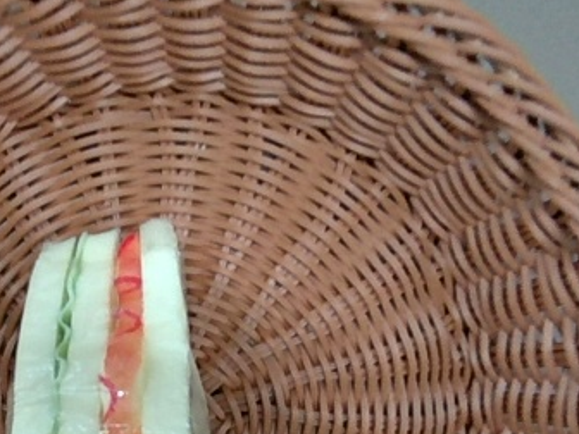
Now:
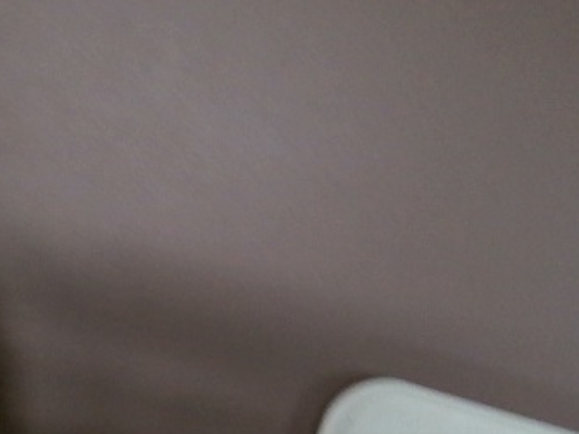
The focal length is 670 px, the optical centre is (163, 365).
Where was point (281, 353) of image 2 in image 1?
out of view
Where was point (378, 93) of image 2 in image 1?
out of view
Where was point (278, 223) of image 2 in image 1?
out of view
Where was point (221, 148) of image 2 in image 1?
out of view
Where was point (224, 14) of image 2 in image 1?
out of view
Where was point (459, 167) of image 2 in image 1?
out of view
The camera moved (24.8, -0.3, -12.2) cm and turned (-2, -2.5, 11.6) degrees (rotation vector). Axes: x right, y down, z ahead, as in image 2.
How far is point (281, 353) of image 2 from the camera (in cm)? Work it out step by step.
In image 1: out of view, so can't triangulate
Estimated depth ~ 36.9 cm
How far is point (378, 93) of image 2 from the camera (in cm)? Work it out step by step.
In image 1: out of view, so can't triangulate
Estimated depth ~ 33.4 cm
